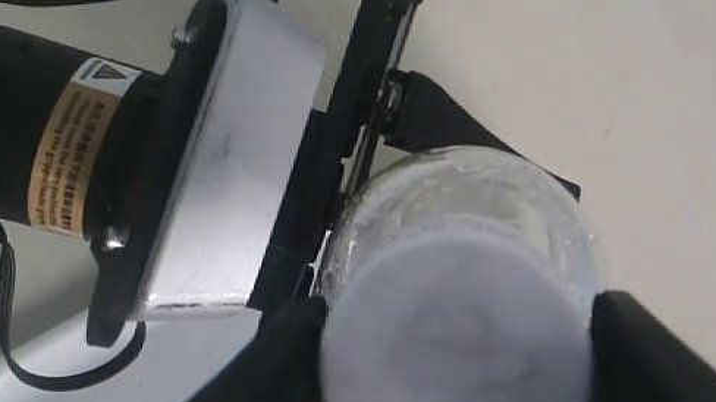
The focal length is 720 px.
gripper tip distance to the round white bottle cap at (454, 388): 1.6 centimeters
